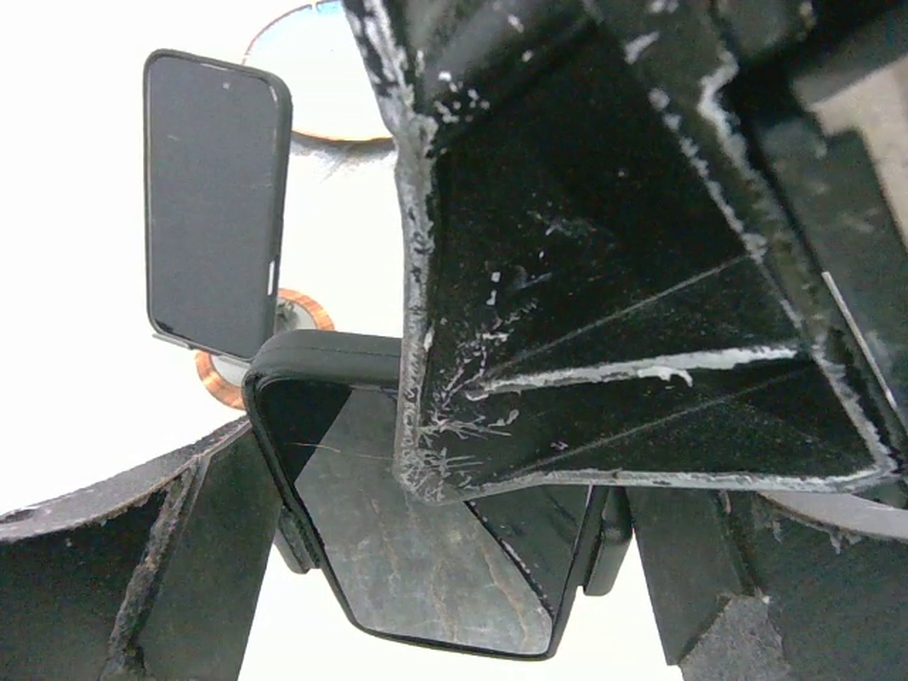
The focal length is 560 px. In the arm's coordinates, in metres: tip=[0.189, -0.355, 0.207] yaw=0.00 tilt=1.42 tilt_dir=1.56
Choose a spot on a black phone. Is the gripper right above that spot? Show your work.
Black phone: pixel (480, 575)
Going straight down, the gripper lands at: (443, 555)
Gap right in the image ≈ 0.007 m
Gap up in the image ≈ -0.039 m
Image right, in the arm's axes = (cos(yaw), sin(yaw)) = (cos(0.00), sin(0.00)) = (1.000, 0.000)
Image up, in the arm's axes = (-sin(yaw), cos(yaw)) = (0.000, 1.000)
Move = gap right × image right + gap up × image up = 0.007 × (1.000, 0.000) + (-0.039) × (0.000, 1.000) = (0.007, -0.039) m
New position = tip + move = (0.189, -0.355) + (0.007, -0.039) = (0.196, -0.394) m
Distance to move = √(0.007² + (-0.039)²) = 0.040 m
Lined up (within 0.02 m)? 0.040 ≥ 0.02, so no
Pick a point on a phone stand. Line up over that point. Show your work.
Phone stand: pixel (294, 305)
Going straight down, the gripper lands at: (443, 555)
Gap right in the image ≈ -0.107 m
Gap up in the image ≈ 0.164 m
Image right, in the arm's axes = (cos(yaw), sin(yaw)) = (cos(0.00), sin(0.00)) = (1.000, 0.000)
Image up, in the arm's axes = (-sin(yaw), cos(yaw)) = (0.000, 1.000)
Move = gap right × image right + gap up × image up = -0.107 × (1.000, 0.000) + 0.164 × (0.000, 1.000) = (-0.107, 0.164) m
New position = tip + move = (0.189, -0.355) + (-0.107, 0.164) = (0.082, -0.191) m
Distance to move = √((-0.107)² + 0.164²) = 0.196 m
Lined up to begin with (within 0.02 m)? 0.196 ≥ 0.02, so no
